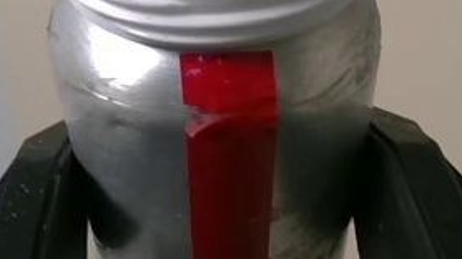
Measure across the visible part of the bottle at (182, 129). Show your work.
Physical size ~ 4.5 cm
Endpoints: (68, 129), (366, 129)
Apparent size = 366 - 68 = 298 px
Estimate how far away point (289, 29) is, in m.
0.08
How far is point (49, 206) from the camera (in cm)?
9.4
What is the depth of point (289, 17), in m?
0.08
